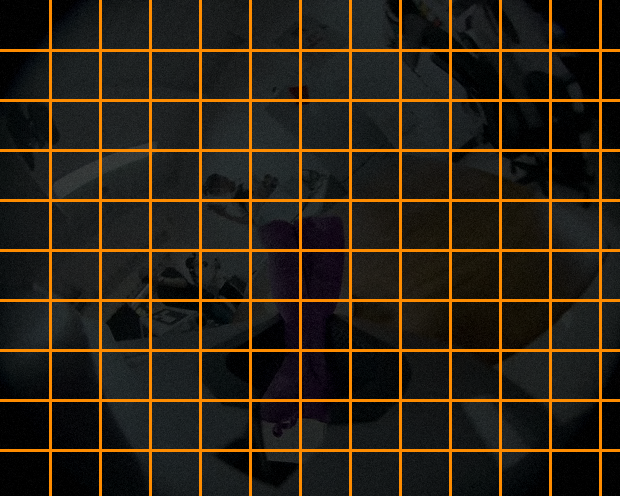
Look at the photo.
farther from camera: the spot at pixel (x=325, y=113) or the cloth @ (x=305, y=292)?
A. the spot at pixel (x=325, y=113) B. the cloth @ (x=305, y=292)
A
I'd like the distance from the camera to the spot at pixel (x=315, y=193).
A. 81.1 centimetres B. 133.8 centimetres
B
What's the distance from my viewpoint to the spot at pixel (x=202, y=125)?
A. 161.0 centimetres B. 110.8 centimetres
A
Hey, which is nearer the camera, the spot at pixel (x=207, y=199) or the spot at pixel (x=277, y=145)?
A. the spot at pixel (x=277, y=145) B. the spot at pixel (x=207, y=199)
A
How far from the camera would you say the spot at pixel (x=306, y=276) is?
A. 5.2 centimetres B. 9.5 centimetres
B
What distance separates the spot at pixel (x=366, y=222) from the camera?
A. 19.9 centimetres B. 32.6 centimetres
B
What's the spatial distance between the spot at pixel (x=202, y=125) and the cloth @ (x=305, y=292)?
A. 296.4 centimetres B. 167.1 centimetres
A
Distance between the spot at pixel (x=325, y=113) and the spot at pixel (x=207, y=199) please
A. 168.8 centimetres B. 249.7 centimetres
B
